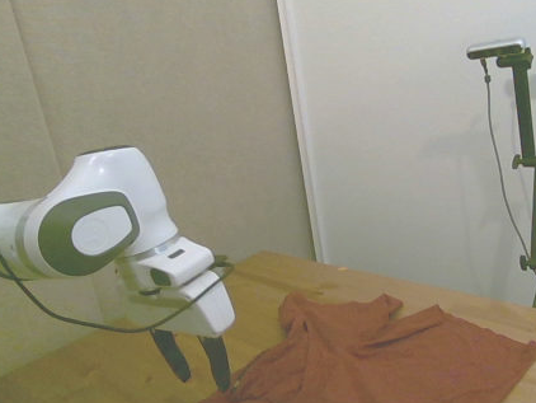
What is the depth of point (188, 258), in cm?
62.1
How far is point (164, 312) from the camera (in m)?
0.673
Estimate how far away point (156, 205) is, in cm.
63.9
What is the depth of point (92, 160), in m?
0.596
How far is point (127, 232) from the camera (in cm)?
57.9
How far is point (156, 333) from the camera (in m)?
0.721
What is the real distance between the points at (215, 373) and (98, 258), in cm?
23.5
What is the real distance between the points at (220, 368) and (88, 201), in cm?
29.0
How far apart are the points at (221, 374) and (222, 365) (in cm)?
1.2
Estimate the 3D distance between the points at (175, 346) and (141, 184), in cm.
26.0
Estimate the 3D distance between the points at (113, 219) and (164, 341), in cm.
23.9
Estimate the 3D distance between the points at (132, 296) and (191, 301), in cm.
13.3
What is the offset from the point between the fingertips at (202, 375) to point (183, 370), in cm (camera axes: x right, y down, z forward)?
-3.4, 0.0, 2.1
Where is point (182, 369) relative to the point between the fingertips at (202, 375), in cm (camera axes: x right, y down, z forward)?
-3.5, -0.2, 1.9
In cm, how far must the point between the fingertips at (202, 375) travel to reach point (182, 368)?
4.1
